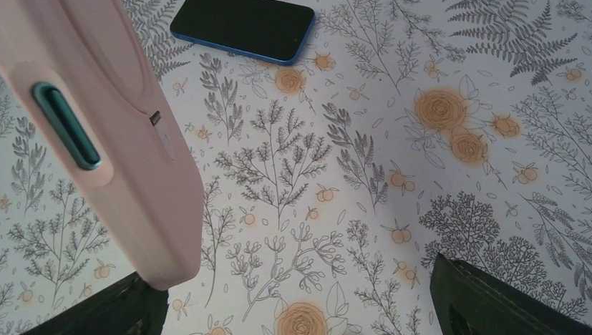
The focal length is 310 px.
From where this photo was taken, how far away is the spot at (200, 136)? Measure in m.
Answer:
Approximately 0.294 m.
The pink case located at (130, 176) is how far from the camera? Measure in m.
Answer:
0.073 m.
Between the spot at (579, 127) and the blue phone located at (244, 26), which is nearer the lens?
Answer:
Closer: the spot at (579, 127)
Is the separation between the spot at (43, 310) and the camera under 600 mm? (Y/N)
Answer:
Y.
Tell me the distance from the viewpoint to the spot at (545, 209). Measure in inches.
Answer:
The camera is 9.4 in from the spot at (545, 209).
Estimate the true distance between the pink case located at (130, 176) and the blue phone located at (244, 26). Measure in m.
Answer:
0.287 m
